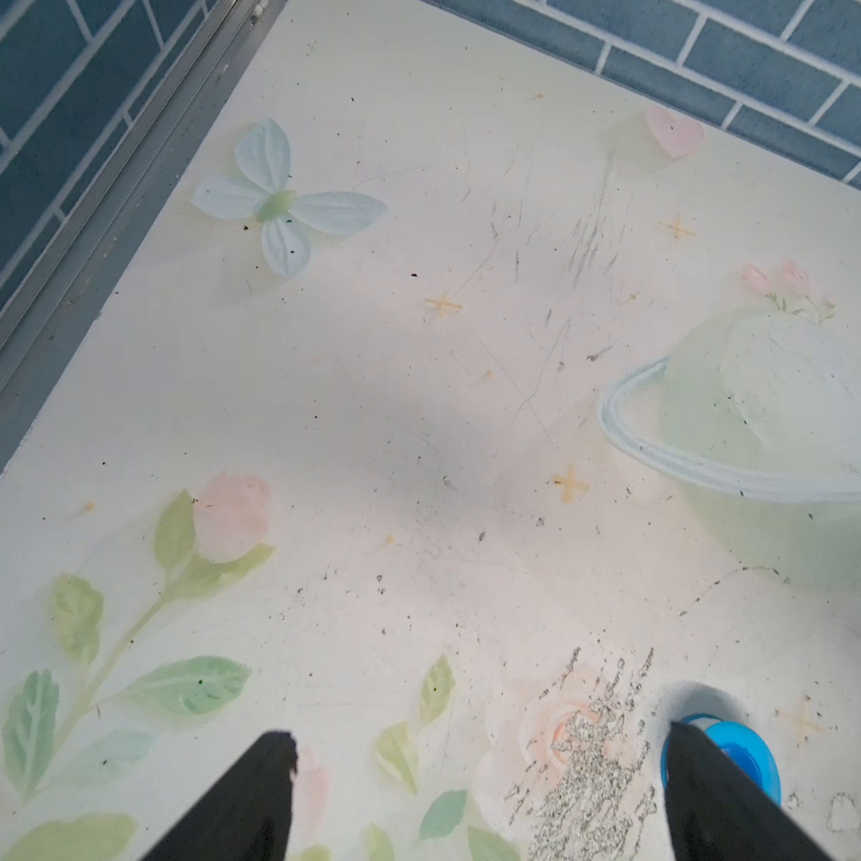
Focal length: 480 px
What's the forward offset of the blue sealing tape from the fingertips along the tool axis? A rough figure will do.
about 99 millimeters
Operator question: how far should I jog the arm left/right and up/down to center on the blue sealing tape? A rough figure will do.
right by 141 millimeters, down by 149 millimeters
